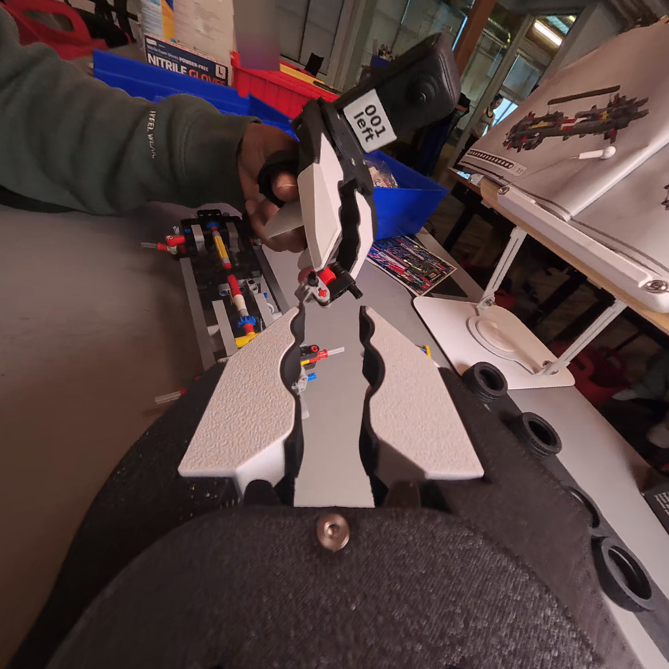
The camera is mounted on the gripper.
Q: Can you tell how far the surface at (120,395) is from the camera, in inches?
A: 7.5 in.
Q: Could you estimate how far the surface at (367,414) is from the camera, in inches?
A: 3.1 in.
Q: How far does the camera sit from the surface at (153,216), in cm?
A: 35.3 cm from the camera.
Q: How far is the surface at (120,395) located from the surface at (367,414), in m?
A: 0.193 m
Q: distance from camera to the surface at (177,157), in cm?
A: I'd say 26.2 cm.
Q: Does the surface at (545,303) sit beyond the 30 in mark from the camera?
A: Yes.
